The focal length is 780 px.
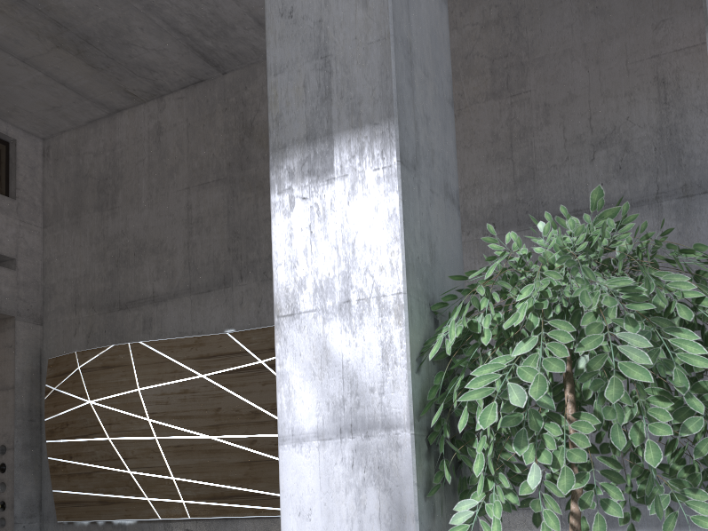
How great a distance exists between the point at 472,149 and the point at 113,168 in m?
3.50

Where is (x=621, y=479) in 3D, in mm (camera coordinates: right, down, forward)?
(588, 468, 1684)

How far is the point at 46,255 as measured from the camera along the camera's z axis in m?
7.65

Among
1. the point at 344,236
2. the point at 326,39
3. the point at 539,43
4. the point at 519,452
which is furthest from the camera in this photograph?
the point at 539,43

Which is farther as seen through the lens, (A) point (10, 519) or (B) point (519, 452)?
(A) point (10, 519)

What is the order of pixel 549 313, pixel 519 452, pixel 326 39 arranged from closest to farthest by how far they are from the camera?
pixel 519 452, pixel 549 313, pixel 326 39

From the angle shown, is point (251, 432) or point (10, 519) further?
point (10, 519)

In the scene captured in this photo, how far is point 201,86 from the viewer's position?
7.21 meters

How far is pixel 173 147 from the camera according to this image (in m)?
7.20

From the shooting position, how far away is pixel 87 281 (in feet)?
24.1

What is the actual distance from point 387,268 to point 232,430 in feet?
14.3

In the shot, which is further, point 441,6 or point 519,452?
point 441,6

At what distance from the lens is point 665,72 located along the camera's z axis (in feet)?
17.7

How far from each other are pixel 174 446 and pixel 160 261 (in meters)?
1.70

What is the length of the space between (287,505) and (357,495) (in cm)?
22

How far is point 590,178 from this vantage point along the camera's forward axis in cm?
543

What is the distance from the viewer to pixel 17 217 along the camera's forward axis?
7.50 metres

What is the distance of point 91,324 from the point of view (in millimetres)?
7187

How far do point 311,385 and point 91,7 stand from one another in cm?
495

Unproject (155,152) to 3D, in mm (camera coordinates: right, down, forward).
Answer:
(-1807, -1009, 7290)

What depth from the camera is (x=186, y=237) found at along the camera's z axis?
22.6ft

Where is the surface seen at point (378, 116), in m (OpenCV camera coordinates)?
(0.06, -0.39, 2.21)

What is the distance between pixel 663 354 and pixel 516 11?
15.0ft
